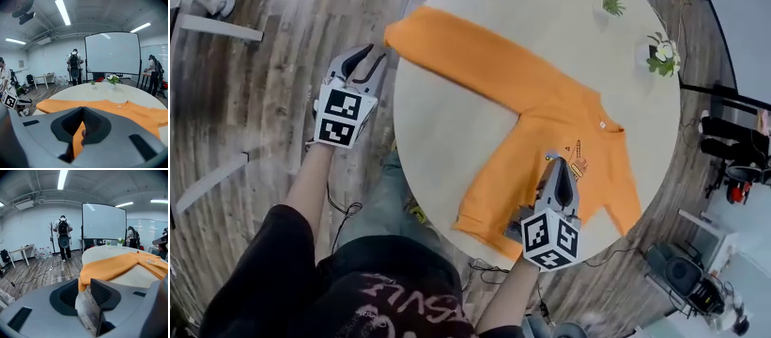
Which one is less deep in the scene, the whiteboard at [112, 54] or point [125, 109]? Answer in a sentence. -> In this photo, of the whiteboard at [112, 54] and point [125, 109], the one closer to the camera is point [125, 109].
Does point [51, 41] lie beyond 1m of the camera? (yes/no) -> yes
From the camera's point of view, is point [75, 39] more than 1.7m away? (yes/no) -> yes
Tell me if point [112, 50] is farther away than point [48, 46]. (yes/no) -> no
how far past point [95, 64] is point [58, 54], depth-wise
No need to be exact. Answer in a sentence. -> Depth-wise, point [58, 54] exceeds point [95, 64] by 1.6m.
